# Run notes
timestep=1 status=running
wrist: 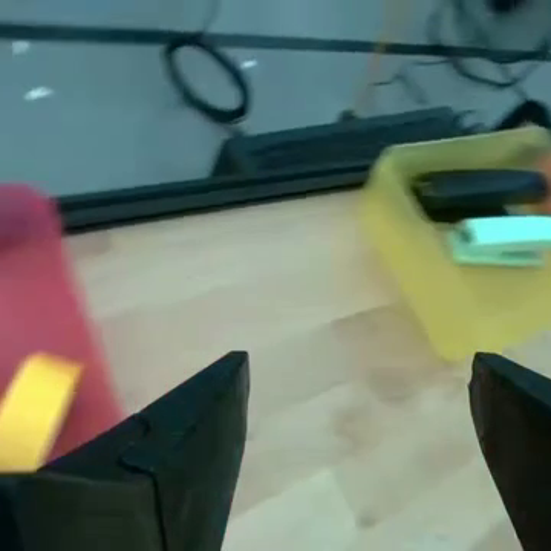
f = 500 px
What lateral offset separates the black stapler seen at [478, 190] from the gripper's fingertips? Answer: 150 millimeters to the right.
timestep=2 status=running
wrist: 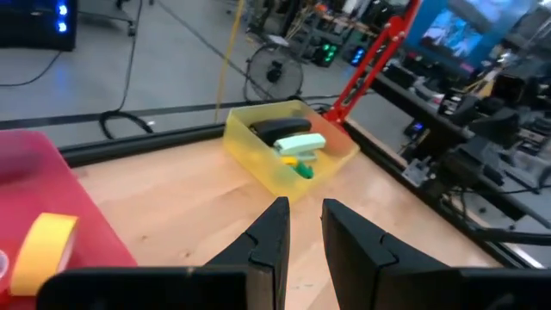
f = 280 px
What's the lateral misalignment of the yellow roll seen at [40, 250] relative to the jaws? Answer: 182 millimeters to the left.
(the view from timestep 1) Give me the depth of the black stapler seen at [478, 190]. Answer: About 474 millimeters.
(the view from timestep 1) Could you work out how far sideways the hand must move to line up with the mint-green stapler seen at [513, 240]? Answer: 182 millimeters to the right.
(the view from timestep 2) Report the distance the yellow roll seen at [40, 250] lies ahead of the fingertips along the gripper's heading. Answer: About 67 millimeters.
